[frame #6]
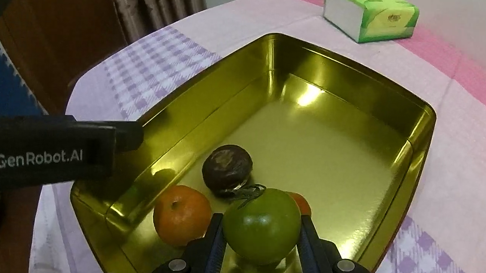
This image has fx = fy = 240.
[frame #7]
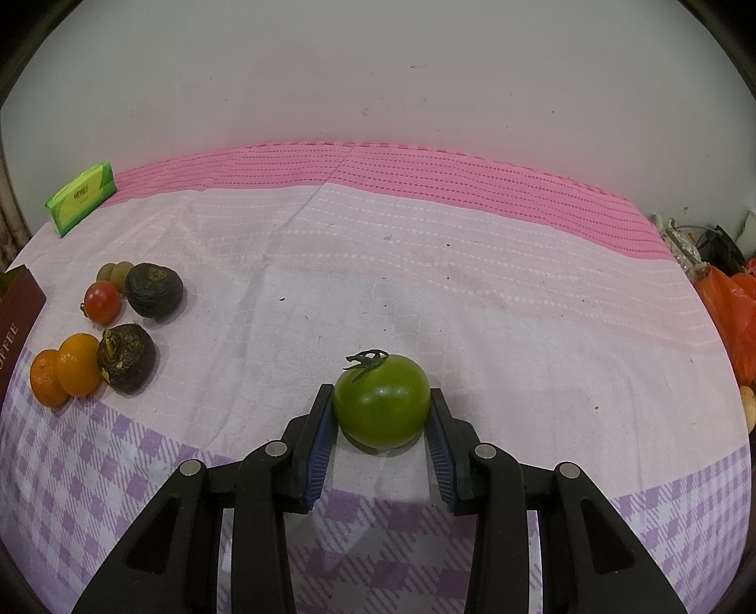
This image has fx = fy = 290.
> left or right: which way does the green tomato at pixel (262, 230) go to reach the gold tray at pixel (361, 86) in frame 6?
Right
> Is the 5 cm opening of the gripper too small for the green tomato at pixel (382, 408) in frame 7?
No
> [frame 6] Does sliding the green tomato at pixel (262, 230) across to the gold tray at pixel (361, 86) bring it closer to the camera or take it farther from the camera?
Farther
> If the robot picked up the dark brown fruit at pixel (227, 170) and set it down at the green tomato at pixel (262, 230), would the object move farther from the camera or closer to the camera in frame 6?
Closer
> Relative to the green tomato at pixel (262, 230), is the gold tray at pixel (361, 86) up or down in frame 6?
Up
